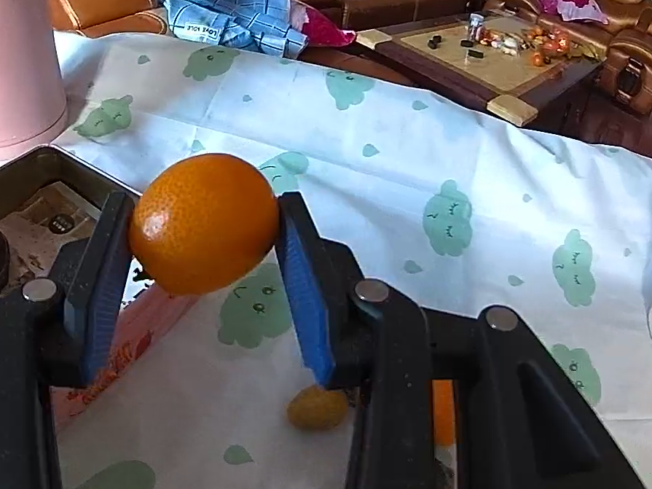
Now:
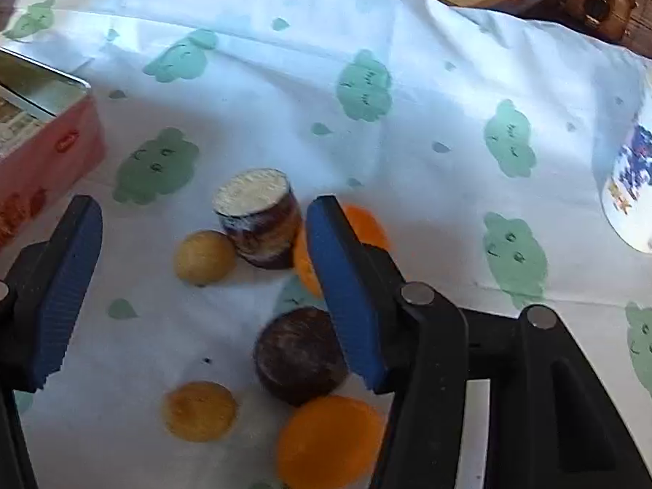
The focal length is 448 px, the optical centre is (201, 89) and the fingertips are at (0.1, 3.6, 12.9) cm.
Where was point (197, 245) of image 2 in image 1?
[316, 400]
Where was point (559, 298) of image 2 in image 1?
[608, 418]
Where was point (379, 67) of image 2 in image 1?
[462, 198]
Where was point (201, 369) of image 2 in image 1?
out of view
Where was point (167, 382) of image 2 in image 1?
out of view
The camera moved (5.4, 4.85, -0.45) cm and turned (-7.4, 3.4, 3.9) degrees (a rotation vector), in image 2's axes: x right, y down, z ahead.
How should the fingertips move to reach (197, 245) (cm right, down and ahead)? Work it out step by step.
Same point in image 1: (316, 400)
Lens distortion: too large to triangulate
Depth by eye ≈ 19.2 cm
Right of the camera ≈ -0.2 cm
Down from the camera ≈ 7.0 cm
Offset = (right, down, depth) − fingertips = (-0.2, 7.0, 19.2) − (0.1, 3.6, 12.9) = (-0.3, 3.4, 6.3) cm
Would closing now pinch that exact spot? no
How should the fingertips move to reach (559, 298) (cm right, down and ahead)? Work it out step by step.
Same point in image 1: (608, 418)
Lens distortion: too large to triangulate
Depth by eye ≈ 16.2 cm
Right of the camera ≈ 19.2 cm
Down from the camera ≈ 11.2 cm
Offset = (right, down, depth) − fingertips = (19.2, 11.2, 16.2) − (0.1, 3.6, 12.9) = (19.1, 7.6, 3.3) cm
Would closing now pinch that exact spot? no
